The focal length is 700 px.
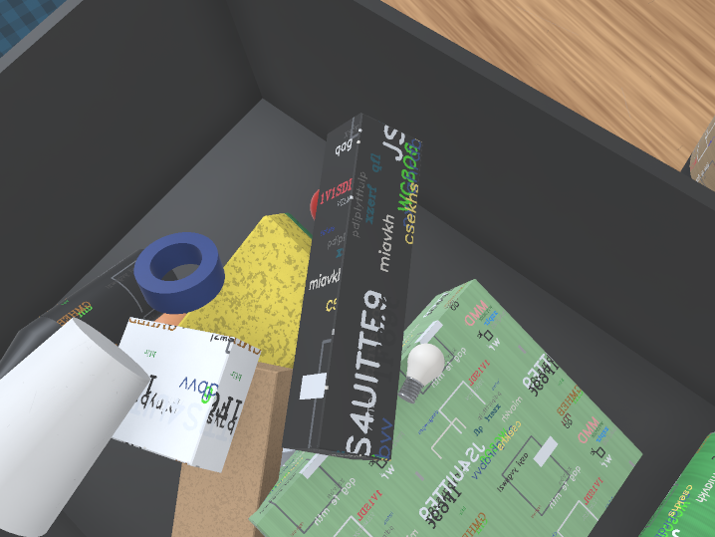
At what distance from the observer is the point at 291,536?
1.276 ft

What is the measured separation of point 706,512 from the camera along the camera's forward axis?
439 millimetres

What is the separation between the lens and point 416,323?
490mm

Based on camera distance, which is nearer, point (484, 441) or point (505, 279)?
point (484, 441)

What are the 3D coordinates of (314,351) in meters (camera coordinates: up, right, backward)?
(-0.044, -0.023, -0.374)

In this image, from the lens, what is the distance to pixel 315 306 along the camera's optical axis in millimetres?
387

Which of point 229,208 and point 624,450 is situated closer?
point 624,450

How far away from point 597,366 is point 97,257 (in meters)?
0.436

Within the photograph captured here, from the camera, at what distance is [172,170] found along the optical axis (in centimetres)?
64.1

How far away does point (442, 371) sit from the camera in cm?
43.8

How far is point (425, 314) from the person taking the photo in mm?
491

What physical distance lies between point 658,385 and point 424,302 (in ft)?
0.624

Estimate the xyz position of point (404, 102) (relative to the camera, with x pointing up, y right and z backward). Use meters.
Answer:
(0.116, 0.033, -0.494)

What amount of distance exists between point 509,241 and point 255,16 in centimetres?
26.6

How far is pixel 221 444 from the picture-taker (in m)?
0.386

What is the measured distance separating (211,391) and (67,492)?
0.091 m

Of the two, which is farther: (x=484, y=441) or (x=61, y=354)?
(x=484, y=441)
